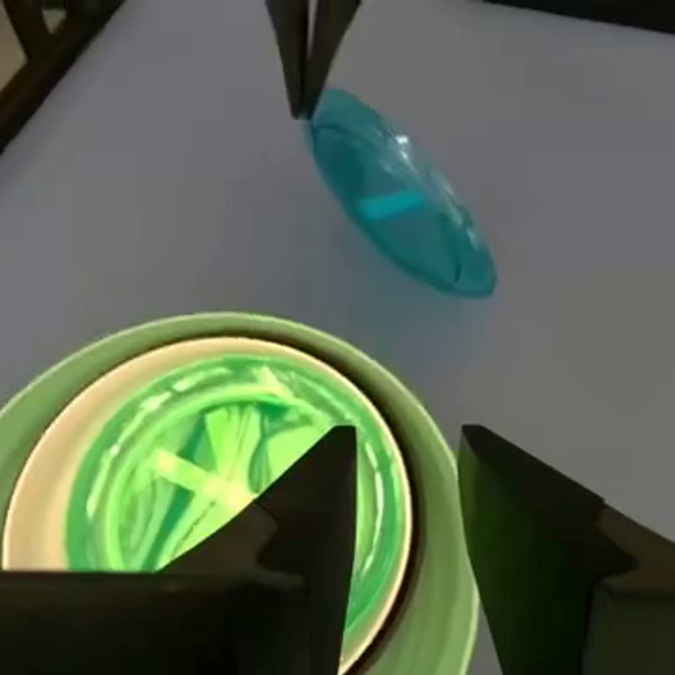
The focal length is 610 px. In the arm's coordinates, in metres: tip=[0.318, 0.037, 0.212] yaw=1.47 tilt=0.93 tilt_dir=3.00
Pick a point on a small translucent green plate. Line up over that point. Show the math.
Small translucent green plate: at (212, 469)
Going straight down, the gripper lands at: (348, 633)
Offset right in the picture: about -0.072 m
Offset up in the picture: about 0.073 m
Picture right, in the arm's axes = (cos(yaw), sin(yaw)) = (cos(1.47), sin(1.47)) = (0.101, 0.995)
Picture up, in the arm's axes = (-sin(yaw), cos(yaw)) = (-0.995, 0.101)
Move = offset right * picture right + offset up * picture up = -0.072 * (0.101, 0.995) + 0.073 * (-0.995, 0.101) = (-0.080, -0.064) m
Target = tip + move = (0.318, 0.037) + (-0.080, -0.064) = (0.238, -0.027) m
Length of the move = sqrt((-0.080)^2 + (-0.064)^2) = 0.102 m
Already lined up (within 0.02 m)? 0.102 >= 0.02, so no
